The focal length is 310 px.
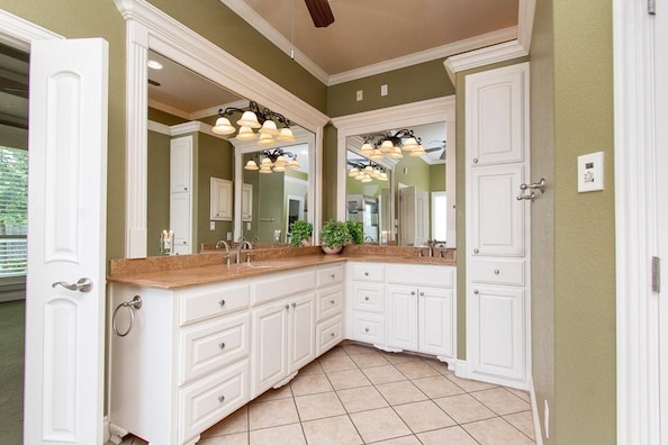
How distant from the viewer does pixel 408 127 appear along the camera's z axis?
3216 millimetres

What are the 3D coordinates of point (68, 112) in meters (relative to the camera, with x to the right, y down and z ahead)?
(-1.20, -0.50, 1.43)

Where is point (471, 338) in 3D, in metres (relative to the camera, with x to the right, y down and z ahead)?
(1.06, 0.89, 2.30)

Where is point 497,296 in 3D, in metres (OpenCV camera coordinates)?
(1.20, 0.54, 2.21)

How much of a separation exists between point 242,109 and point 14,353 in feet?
9.65

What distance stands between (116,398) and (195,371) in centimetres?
53

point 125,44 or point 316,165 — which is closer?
point 125,44

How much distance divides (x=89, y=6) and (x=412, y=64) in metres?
2.69

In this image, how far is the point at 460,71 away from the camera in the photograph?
2393mm

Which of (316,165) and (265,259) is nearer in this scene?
(265,259)

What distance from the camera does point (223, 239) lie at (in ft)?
8.18

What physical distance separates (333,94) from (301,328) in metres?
2.73

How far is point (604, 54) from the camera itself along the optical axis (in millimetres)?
940

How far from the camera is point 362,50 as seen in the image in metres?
3.13

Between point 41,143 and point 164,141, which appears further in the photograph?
point 164,141

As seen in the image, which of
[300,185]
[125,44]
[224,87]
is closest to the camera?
[125,44]

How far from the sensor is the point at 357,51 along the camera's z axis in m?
3.16

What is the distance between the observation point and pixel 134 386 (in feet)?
5.15

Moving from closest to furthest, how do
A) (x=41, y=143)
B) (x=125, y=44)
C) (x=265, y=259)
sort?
1. (x=41, y=143)
2. (x=125, y=44)
3. (x=265, y=259)

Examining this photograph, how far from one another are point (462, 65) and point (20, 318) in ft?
18.8

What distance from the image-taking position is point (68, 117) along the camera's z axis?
4.69 ft

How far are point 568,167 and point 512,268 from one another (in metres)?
1.33

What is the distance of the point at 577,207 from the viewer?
1.00 metres
